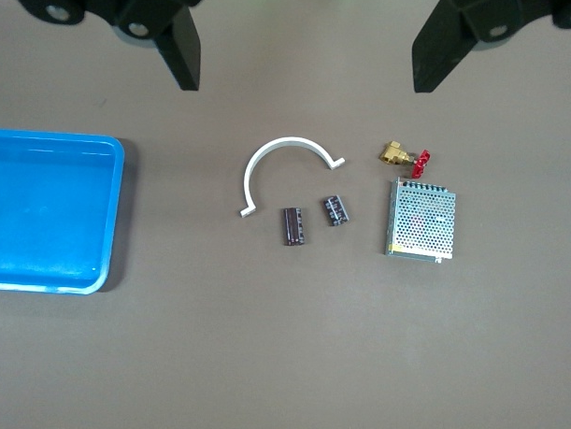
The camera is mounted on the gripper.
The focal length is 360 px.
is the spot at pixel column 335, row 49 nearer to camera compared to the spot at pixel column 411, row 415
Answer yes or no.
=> no
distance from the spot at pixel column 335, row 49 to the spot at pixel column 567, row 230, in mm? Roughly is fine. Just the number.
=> 528
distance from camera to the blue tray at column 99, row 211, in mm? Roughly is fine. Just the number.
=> 615
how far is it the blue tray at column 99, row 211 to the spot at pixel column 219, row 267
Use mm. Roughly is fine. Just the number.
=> 227
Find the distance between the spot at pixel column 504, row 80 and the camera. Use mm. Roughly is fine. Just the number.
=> 675
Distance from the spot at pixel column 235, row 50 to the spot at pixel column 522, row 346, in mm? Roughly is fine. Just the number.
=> 722
